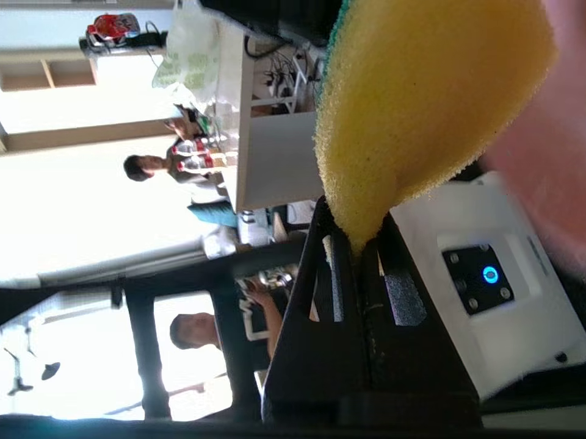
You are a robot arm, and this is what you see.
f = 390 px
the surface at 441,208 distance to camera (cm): 28.4
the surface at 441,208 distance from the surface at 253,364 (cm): 17.1
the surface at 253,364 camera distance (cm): 23.0
